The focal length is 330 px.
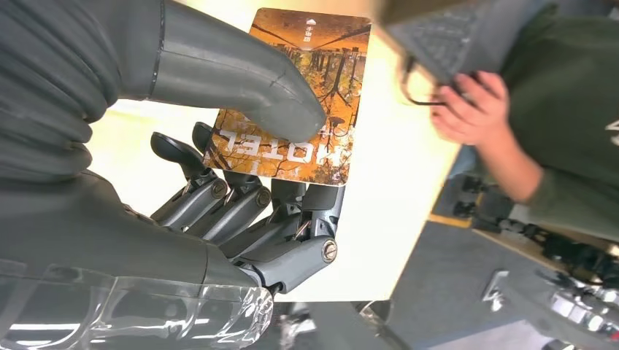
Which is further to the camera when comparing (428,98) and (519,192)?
(519,192)

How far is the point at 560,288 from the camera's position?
190.2 cm

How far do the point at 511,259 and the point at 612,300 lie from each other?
161.4 cm

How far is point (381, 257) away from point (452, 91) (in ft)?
0.941

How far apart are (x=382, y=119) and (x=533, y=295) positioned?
3546mm

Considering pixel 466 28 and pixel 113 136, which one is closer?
pixel 113 136

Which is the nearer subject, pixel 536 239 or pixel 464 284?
pixel 536 239

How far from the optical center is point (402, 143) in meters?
0.471

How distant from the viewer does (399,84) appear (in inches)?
16.55

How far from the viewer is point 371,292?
57.4 cm

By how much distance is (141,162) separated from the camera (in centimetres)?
29.1

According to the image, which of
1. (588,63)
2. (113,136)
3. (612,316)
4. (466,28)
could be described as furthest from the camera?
(612,316)

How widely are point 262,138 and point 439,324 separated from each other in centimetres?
315.7

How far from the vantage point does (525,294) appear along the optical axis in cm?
308.6

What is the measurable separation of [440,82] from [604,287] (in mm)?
1995

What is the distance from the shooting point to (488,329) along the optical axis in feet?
11.332

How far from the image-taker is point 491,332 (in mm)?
3506

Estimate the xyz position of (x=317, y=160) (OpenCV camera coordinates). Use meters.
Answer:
(0.003, -0.005, 0.124)

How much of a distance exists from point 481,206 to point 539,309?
159.1 centimetres

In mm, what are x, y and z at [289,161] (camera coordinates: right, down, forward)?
(-8, -5, 124)

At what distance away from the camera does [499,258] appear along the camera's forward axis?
3055mm

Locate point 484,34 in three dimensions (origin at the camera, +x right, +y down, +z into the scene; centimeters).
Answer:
(23.4, -18.8, 43.4)

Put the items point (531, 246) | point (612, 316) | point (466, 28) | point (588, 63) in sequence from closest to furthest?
1. point (466, 28)
2. point (588, 63)
3. point (612, 316)
4. point (531, 246)
